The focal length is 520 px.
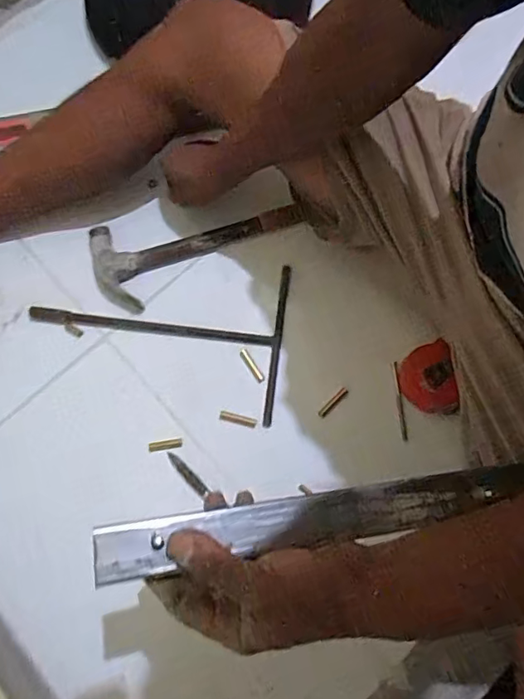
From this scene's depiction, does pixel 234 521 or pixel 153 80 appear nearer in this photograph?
pixel 234 521

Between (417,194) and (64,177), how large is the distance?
43.0 centimetres

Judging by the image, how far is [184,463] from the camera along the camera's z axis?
1.922 ft

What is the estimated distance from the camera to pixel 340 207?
1.754ft

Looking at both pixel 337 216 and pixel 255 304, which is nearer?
pixel 337 216

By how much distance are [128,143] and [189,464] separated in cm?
39.3

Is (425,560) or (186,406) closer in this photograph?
(425,560)

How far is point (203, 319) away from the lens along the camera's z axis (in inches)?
24.58

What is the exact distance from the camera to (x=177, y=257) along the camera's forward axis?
0.647m

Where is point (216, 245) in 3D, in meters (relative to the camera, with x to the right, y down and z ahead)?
(-0.057, -0.132, 0.650)

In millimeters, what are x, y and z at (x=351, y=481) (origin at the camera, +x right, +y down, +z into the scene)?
(97, 142, 581)

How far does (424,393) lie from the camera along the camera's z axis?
579 mm

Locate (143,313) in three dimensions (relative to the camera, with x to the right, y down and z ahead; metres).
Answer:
(-0.145, -0.045, 0.629)

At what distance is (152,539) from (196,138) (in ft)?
1.551

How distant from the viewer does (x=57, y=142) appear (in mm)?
611

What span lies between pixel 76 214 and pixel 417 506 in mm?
541

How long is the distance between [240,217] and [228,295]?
0.336 ft

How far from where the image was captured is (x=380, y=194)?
516 mm

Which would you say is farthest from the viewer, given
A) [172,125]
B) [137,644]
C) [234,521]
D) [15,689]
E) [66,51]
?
[66,51]

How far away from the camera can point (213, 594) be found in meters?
0.347

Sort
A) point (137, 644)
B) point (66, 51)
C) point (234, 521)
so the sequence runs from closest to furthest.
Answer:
1. point (234, 521)
2. point (137, 644)
3. point (66, 51)

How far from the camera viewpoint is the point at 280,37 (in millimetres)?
549

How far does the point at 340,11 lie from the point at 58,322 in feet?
1.506
